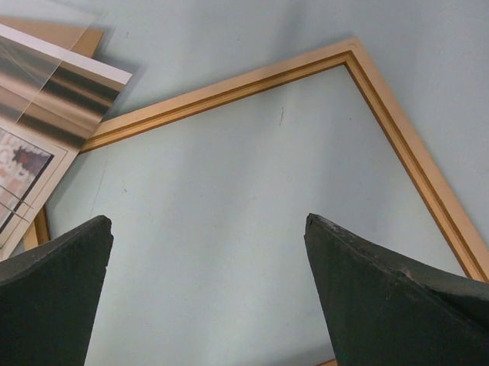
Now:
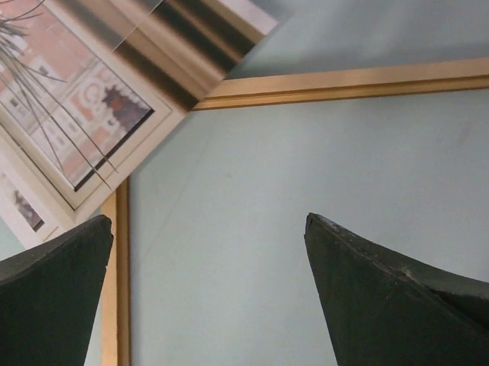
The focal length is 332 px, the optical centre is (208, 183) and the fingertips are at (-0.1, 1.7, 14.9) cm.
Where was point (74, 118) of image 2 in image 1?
out of view
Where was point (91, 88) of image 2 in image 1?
[2, 153]
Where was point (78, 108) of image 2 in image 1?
out of view
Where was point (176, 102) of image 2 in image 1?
[69, 145]
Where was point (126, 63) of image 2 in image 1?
[27, 128]
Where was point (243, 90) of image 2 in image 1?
[119, 124]
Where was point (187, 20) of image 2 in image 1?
[67, 88]
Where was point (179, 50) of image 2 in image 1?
[65, 109]
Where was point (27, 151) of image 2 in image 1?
out of view
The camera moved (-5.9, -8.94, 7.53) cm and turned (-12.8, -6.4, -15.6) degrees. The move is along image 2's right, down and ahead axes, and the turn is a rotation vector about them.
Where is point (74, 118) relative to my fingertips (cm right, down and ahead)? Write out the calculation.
Same point in image 1: out of view, so can't triangulate
Depth by eye ≈ 30.6 cm
Right of the camera = (x − centre x) × depth ÷ focal length = (74 − 208) × 30.6 ÷ 332 = -12.4 cm
Down from the camera = (y − centre y) × depth ÷ focal length = (118 − 183) × 30.6 ÷ 332 = -6.0 cm
From the fingertips = (right, down, depth) − fingertips = (-12.4, -6.0, 30.6) − (-0.1, 1.7, 14.9) = (-12.3, -7.7, 15.7) cm
Would closing now pinch that exact spot? no
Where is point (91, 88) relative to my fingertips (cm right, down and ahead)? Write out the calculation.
Same point in image 1: (2, 153)
Lens distortion: small
With the camera's turn undone = (2, 153) rotated by (12.8, 6.4, 15.6) degrees = (64, 30)
Shift in y = 30 − 88 = -58 px
Pixels from centre = 30 − 183 = -153 px
Depth = (focal length × move down − pixels from centre × move ahead) ÷ shift = (332 × (-8.94) − (-153) × 7.53) ÷ (-58) = (-2968.08 − (-1152.09)) ÷ (-58) = -1815.99 ÷ (-58) = 31.3 cm
Right of the camera = (x − centre x) × depth ÷ focal length = (91 − 208) × 31.3 ÷ 332 = -11.0 cm
Down from the camera = (y − centre y) × depth ÷ focal length = (88 − 183) × 31.3 ÷ 332 = -9.0 cm
From the fingertips = (right, down, depth) − fingertips = (-11.0, -9.0, 31.3) − (-0.1, 1.7, 14.9) = (-10.9, -10.7, 16.4) cm
Would closing now pinch that exact spot? no
